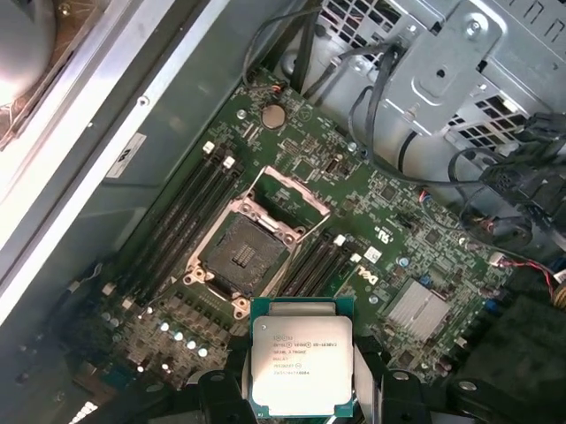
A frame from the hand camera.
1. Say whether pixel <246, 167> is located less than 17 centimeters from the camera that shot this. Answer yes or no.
No
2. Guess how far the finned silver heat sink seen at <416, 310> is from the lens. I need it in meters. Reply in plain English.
From the lens, the finned silver heat sink seen at <416, 310> is about 0.32 meters away.
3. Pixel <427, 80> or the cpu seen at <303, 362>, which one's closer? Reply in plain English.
The cpu seen at <303, 362> and pixel <427, 80> differ in depth, and the closer of them is the cpu seen at <303, 362>.
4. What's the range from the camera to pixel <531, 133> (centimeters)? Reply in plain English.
The camera is separated from pixel <531, 133> by 26 centimeters.
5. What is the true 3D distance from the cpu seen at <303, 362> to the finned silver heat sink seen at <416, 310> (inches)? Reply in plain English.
The distance from the cpu seen at <303, 362> to the finned silver heat sink seen at <416, 310> is 8 inches.
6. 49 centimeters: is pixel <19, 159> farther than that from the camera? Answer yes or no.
No
